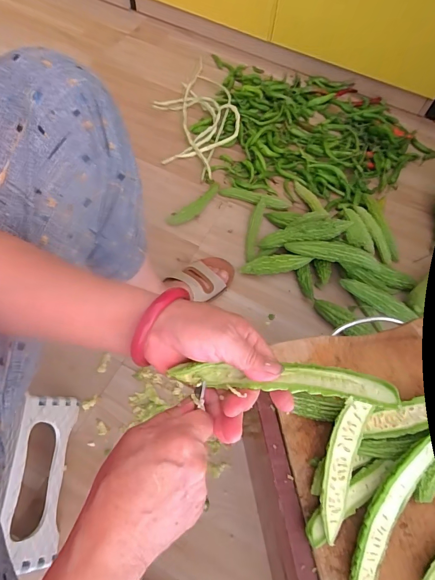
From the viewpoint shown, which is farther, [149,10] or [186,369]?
[149,10]

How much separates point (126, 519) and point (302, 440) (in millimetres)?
236

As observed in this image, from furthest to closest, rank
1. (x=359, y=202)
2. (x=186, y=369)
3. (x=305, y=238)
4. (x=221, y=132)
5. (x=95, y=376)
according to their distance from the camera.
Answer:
(x=221, y=132) → (x=359, y=202) → (x=305, y=238) → (x=95, y=376) → (x=186, y=369)

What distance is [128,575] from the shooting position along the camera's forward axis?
211 mm

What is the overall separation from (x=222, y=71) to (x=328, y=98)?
0.33 metres

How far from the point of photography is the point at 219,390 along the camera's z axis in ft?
0.95

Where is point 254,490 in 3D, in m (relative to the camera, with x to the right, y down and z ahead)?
(0.061, 0.329, 0.566)

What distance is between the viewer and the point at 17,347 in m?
0.36

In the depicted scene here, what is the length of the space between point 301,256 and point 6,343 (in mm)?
551

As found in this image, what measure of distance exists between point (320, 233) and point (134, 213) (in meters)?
0.41

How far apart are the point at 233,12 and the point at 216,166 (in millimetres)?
643

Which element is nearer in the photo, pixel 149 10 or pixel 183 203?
pixel 183 203

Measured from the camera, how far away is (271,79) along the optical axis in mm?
1024

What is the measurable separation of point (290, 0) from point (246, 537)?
1320 millimetres

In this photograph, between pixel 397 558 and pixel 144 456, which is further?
pixel 397 558

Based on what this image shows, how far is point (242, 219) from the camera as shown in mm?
816

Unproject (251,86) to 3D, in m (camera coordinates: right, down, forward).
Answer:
(0.097, -0.581, 0.984)

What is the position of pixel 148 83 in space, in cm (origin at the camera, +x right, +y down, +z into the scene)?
(-20.5, -61.0, 101.9)

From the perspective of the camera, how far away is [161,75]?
1033 mm

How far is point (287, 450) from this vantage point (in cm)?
39.2

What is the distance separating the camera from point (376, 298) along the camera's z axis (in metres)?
0.68

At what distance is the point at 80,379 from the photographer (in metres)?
0.65

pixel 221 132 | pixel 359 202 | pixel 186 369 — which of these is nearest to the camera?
pixel 186 369
